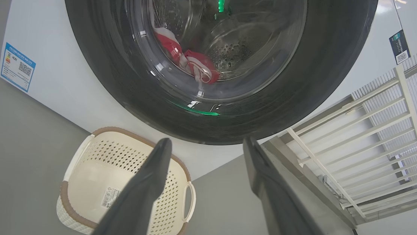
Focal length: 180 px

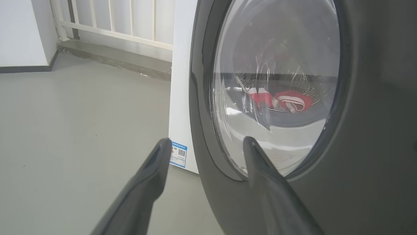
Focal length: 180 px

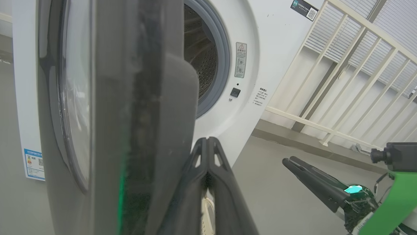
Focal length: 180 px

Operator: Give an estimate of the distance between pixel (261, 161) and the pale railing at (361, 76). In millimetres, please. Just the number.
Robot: 870
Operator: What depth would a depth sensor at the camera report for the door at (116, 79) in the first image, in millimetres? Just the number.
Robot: 352
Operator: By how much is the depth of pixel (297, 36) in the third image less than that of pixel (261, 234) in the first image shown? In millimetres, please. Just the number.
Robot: 459
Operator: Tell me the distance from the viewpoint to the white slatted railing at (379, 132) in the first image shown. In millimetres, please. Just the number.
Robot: 1196
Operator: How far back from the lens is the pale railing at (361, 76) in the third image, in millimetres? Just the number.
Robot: 1176
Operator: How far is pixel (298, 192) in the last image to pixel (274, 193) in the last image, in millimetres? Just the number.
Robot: 175
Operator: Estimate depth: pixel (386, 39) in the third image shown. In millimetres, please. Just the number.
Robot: 1053
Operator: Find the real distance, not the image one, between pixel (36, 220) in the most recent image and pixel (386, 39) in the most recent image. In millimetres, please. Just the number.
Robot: 1818
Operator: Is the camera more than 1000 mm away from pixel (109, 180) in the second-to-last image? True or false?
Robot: False
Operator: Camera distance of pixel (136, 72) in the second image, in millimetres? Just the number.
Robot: 1249
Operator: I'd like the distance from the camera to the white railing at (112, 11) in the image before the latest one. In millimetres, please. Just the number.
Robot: 1083
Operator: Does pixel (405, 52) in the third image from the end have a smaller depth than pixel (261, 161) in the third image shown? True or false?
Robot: True
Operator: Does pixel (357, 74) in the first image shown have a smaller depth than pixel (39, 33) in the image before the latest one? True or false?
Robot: True
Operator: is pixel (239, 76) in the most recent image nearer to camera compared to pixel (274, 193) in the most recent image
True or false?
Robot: True
